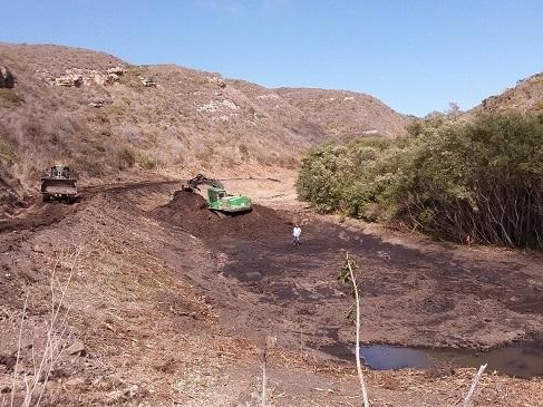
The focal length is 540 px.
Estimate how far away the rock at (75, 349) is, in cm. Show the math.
Opposite edges: (66, 349), (85, 349)
Physical size: about 34.7 cm
Size in pixels = 85 - 66 = 19 px
Distance = focal length * physical size / size in pixels = 540 * 34.7 / 19 = 986.2 cm
